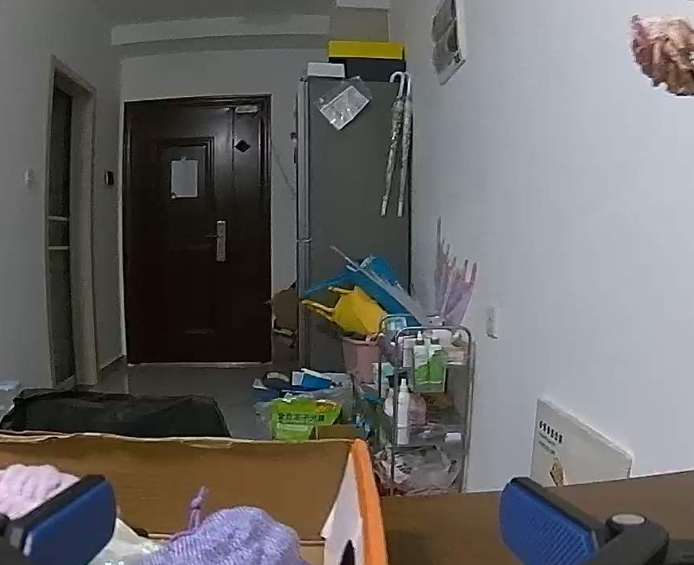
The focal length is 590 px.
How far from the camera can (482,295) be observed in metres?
1.766

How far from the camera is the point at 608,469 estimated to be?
0.950 m

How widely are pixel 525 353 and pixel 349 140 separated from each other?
1689mm

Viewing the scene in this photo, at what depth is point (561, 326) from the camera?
121.6cm

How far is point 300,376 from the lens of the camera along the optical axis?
269.6cm

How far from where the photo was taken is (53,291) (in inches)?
129.55

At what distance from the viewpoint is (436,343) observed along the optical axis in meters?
1.768

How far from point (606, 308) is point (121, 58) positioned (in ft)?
14.222

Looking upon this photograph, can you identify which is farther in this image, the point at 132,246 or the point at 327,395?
the point at 132,246

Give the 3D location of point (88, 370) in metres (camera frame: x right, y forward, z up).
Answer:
(-1.692, 3.598, -0.554)

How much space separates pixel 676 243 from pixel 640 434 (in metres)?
0.320

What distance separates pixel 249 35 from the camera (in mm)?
4175

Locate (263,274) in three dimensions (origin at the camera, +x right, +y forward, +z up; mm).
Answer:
(-635, 4502, 66)

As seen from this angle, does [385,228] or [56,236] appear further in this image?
[56,236]

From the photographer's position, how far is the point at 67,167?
138.99 inches

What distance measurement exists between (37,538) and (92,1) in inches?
169.45

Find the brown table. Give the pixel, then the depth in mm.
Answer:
[468, 531], 353 mm
